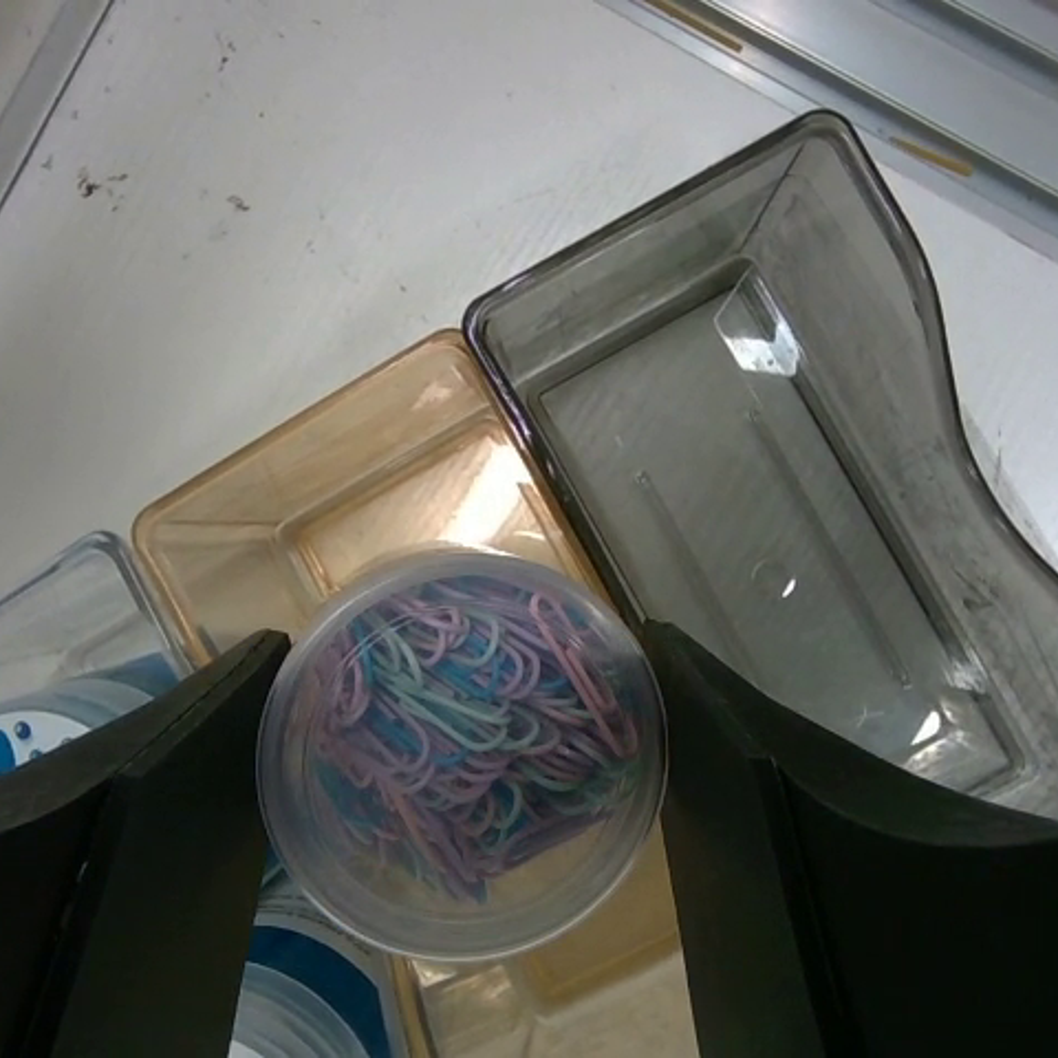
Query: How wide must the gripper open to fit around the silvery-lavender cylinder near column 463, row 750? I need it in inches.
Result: 2.3 in
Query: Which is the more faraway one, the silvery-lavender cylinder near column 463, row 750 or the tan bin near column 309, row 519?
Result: the tan bin
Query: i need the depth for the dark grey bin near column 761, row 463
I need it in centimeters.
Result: 22.0 cm
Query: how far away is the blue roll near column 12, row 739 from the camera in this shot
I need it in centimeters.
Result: 16.8 cm
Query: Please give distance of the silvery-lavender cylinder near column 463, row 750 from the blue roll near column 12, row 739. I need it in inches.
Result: 4.0 in
